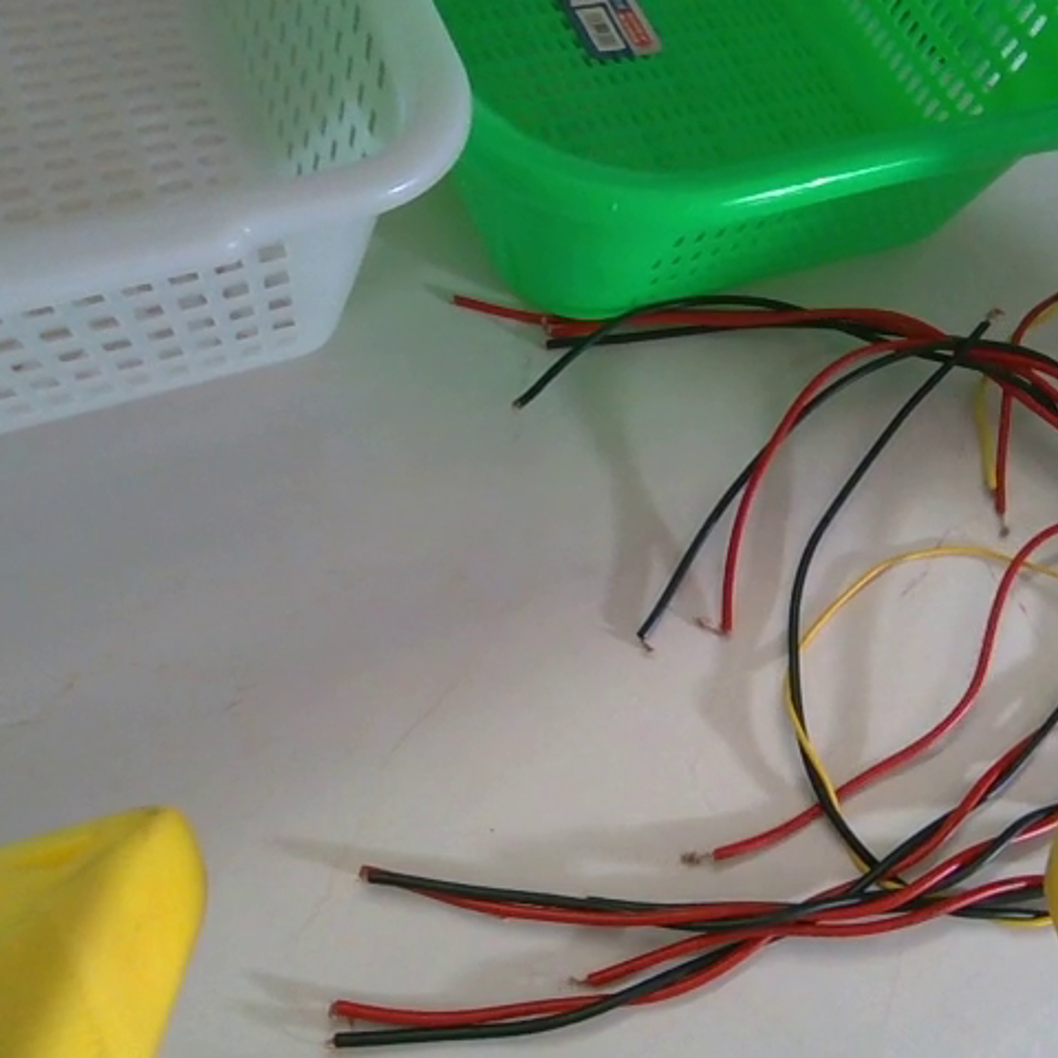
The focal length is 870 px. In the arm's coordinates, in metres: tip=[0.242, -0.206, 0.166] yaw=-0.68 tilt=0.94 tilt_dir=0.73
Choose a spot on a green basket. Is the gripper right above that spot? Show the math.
Green basket: at (829, 179)
Where the gripper would land: (506, 920)
Offset right in the picture ~ 0.069 m
Offset up in the picture ~ 0.174 m
Picture right, in the arm's axes = (cos(yaw), sin(yaw)) = (cos(-0.68), sin(-0.68)) = (0.778, -0.629)
Picture up, in the arm's axes = (-sin(yaw), cos(yaw)) = (0.629, 0.778)
Move = offset right * picture right + offset up * picture up = 0.069 * (0.778, -0.629) + 0.174 * (0.629, 0.778) = (0.163, 0.092) m
Goal = tip + move = (0.242, -0.206) + (0.163, 0.092) = (0.405, -0.114) m
Distance to move = sqrt(0.163**2 + 0.092**2) = 0.187 m
Lined up (within 0.02 m)? 0.187 >= 0.02, so no
